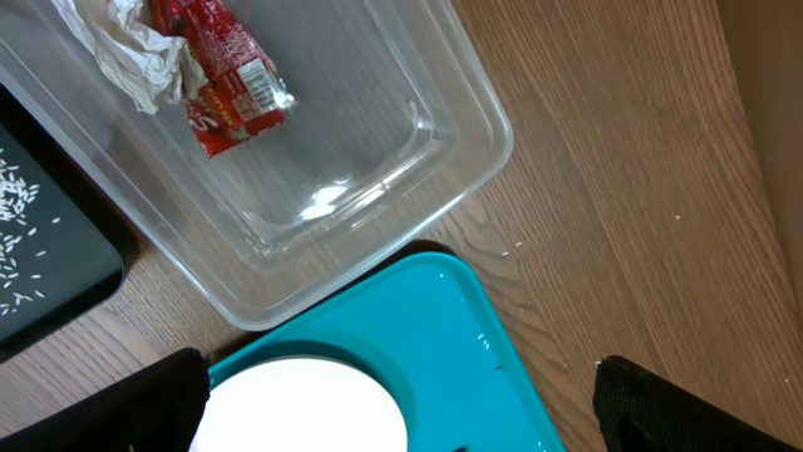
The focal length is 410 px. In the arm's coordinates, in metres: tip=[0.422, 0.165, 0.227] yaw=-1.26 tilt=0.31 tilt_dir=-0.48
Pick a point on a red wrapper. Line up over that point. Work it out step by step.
Red wrapper: at (241, 102)
Going straight down, the gripper lands at: (336, 200)
Gap right in the image ≈ -0.059 m
Gap up in the image ≈ 0.071 m
Image right, in the arm's axes = (cos(yaw), sin(yaw)) = (cos(-1.26), sin(-1.26)) = (0.306, -0.952)
Image up, in the arm's axes = (-sin(yaw), cos(yaw)) = (0.952, 0.306)
Move = gap right × image right + gap up × image up = -0.059 × (0.306, -0.952) + 0.071 × (0.952, 0.306) = (0.050, 0.078) m
Goal = tip + move = (0.422, 0.165) + (0.050, 0.078) = (0.472, 0.243) m
Length of the move = √(0.050² + 0.078²) = 0.093 m
Lined up before moving (within 0.02 m)? 0.093 ≥ 0.02, so no
